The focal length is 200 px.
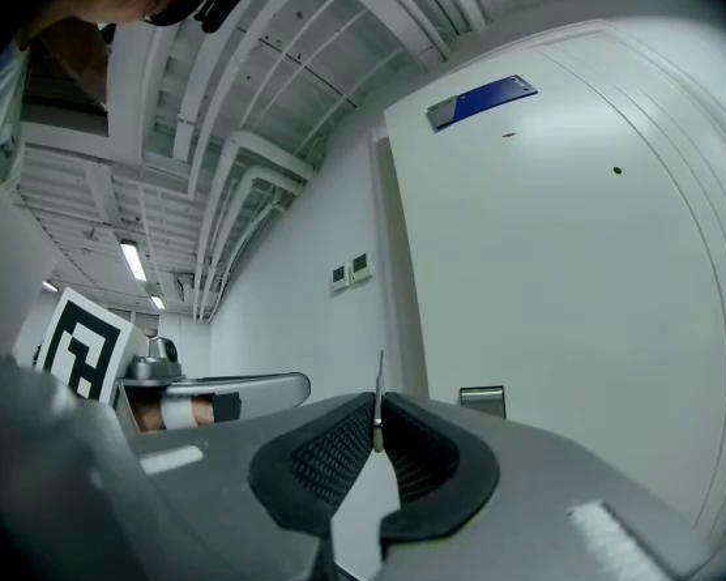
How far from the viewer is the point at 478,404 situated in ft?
0.804

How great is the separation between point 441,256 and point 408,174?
24.2 centimetres

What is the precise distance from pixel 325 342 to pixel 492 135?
74.9 centimetres

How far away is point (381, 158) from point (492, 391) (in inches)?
29.81

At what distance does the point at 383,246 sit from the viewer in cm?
55.7

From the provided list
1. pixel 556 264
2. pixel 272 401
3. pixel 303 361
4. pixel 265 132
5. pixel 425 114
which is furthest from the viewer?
pixel 265 132

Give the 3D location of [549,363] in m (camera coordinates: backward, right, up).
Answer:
(-0.197, 0.258, -0.102)

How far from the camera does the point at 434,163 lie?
0.390m

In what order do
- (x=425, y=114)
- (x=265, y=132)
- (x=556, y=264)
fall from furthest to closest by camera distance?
(x=265, y=132), (x=425, y=114), (x=556, y=264)

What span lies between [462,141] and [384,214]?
0.293 metres

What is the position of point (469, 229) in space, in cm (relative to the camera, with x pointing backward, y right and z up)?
(-31.7, 19.0, 11.2)

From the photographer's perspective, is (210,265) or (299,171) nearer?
(299,171)

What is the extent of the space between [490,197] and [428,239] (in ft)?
0.460

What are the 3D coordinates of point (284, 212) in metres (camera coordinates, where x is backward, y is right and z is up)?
(-1.250, -0.537, 0.527)

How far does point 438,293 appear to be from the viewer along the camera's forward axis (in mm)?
335

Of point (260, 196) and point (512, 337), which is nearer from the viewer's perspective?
point (512, 337)

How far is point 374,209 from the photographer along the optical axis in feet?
2.015

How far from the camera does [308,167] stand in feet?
3.277

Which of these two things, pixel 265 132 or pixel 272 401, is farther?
pixel 265 132

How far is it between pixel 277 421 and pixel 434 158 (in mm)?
522

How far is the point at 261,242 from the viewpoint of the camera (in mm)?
1549

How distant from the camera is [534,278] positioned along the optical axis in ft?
0.765

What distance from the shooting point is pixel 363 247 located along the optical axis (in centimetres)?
61.7
